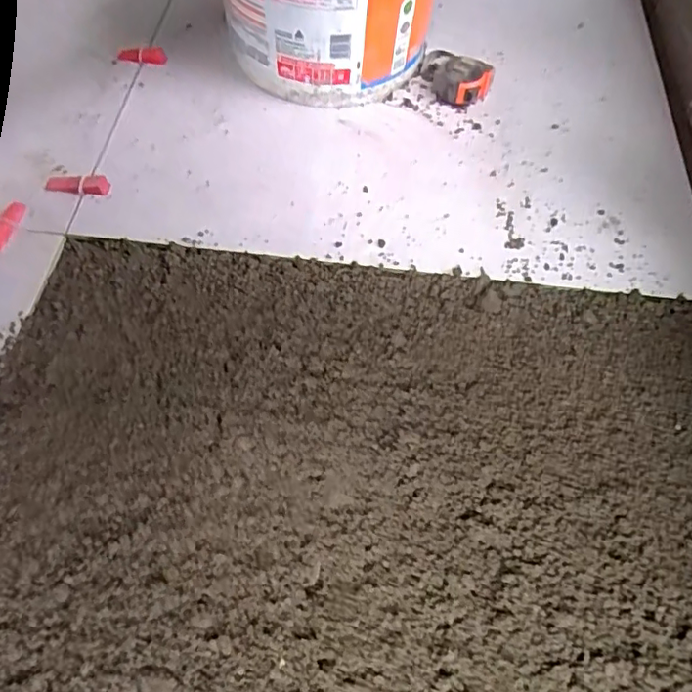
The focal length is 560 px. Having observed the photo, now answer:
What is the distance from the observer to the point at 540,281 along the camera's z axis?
2.080 ft

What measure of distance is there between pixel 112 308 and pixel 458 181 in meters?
0.437

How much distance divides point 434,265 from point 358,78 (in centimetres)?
27.0

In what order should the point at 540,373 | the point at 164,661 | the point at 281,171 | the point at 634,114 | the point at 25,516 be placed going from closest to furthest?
the point at 164,661 < the point at 25,516 < the point at 540,373 < the point at 281,171 < the point at 634,114

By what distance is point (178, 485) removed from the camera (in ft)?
1.667

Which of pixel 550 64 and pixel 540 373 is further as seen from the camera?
pixel 550 64

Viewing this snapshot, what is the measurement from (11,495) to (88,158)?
0.405 meters

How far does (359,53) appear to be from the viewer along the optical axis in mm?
672

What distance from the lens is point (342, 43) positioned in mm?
654

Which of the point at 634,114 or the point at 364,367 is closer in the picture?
the point at 364,367

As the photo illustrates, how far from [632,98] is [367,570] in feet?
2.468

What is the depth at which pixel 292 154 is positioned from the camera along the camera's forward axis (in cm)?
71.1

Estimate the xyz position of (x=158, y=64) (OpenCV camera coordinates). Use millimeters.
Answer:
(-256, -386, 766)

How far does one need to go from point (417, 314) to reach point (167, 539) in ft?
1.077

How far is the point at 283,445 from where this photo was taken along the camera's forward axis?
1.728 ft

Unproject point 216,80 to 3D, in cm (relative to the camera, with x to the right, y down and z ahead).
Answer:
(-17.9, -36.6, 77.3)

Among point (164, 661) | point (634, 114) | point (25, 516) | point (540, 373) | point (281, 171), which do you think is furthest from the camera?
point (634, 114)

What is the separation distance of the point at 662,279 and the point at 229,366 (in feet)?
1.629

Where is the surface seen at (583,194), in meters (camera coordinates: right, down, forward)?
(0.296, -0.188, 0.698)

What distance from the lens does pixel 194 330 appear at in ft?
1.913

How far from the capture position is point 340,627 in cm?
45.9

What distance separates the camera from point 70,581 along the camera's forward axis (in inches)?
18.34

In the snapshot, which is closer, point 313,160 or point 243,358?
point 243,358
